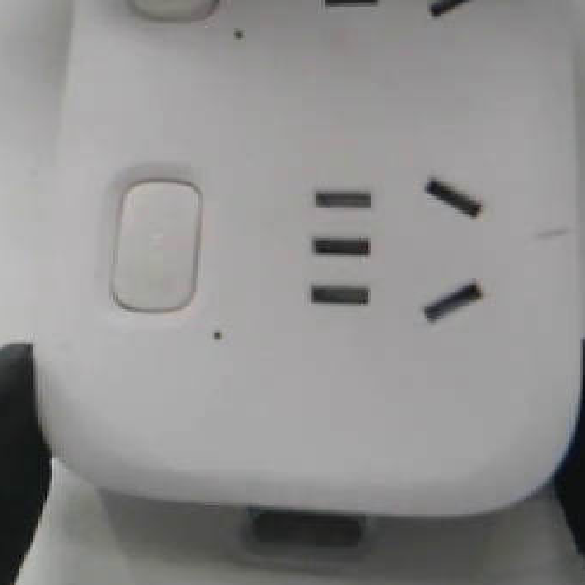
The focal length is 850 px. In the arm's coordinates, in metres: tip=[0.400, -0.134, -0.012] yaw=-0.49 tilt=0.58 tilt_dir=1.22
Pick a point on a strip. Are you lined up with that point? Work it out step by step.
Strip: pixel (320, 354)
Where the gripper would land: (310, 439)
Gap right in the picture: about 0.002 m
Gap up in the picture: about 0.011 m
Picture right, in the arm's axes = (cos(yaw), sin(yaw)) = (cos(-0.49), sin(-0.49)) = (0.882, -0.471)
Picture up, in the arm's axes = (-sin(yaw), cos(yaw)) = (0.471, 0.882)
Move = gap right * picture right + gap up * picture up = 0.002 * (0.882, -0.471) + 0.011 * (0.471, 0.882) = (0.007, 0.009) m
New position = tip + move = (0.400, -0.134) + (0.007, 0.009) = (0.407, -0.125) m
Distance to move = sqrt(0.007^2 + 0.009^2) = 0.011 m
Lined up (within 0.02 m)? 0.011 < 0.02, so yes
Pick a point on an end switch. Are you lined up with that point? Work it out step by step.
End switch: pixel (157, 243)
Where the gripper would land: (310, 439)
Gap right in the picture: about -0.020 m
Gap up in the picture: about 0.027 m
Picture right, in the arm's axes = (cos(yaw), sin(yaw)) = (cos(-0.49), sin(-0.49)) = (0.882, -0.471)
Picture up, in the arm's axes = (-sin(yaw), cos(yaw)) = (0.471, 0.882)
Move = gap right * picture right + gap up * picture up = -0.020 * (0.882, -0.471) + 0.027 * (0.471, 0.882) = (-0.005, 0.033) m
New position = tip + move = (0.400, -0.134) + (-0.005, 0.033) = (0.395, -0.101) m
Distance to move = sqrt((-0.005)^2 + 0.033^2) = 0.033 m
Lined up (within 0.02 m)? 0.033 >= 0.02, so no
